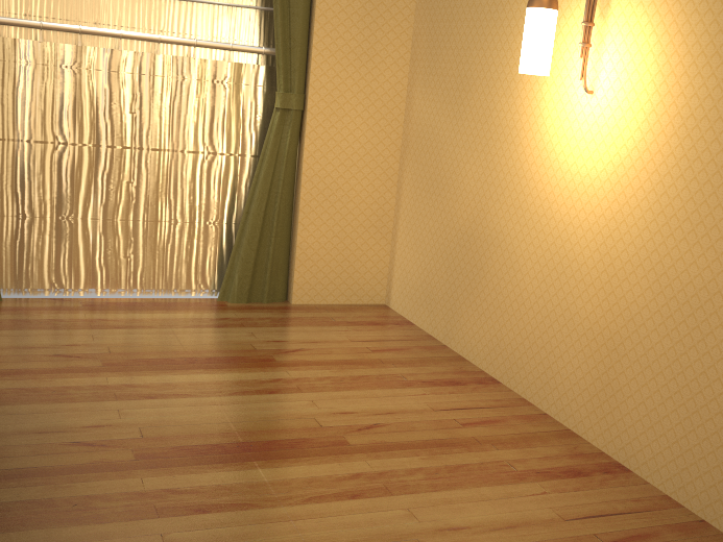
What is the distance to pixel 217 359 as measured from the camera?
402cm

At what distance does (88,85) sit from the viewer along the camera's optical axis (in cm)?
465

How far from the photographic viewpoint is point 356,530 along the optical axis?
8.58 ft

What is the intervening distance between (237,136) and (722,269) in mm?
2880

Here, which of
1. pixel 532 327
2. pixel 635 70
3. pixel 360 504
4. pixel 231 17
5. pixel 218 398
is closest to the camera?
pixel 360 504

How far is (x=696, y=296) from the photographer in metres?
2.91

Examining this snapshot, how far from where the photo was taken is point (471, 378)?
160 inches

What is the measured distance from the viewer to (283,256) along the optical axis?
5052 mm

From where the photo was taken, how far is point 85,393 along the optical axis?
348 centimetres

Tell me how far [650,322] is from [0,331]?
275cm

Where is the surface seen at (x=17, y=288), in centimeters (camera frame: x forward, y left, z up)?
(473, 172, -9)

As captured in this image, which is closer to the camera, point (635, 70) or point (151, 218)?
point (635, 70)

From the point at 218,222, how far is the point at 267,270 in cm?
37

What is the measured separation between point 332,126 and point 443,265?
0.99m

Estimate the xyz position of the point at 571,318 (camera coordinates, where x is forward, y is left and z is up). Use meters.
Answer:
(3.56, -0.82, -0.18)

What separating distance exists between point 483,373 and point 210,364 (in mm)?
1212

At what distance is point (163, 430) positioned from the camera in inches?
126

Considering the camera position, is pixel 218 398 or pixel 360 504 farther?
pixel 218 398

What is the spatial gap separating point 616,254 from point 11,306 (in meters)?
2.87

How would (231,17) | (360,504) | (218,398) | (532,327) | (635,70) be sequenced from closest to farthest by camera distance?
(360,504) < (635,70) < (218,398) < (532,327) < (231,17)

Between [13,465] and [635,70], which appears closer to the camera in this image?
[13,465]

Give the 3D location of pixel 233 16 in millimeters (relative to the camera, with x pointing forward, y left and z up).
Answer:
(4862, 663, 1322)

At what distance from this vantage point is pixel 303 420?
11.2 ft
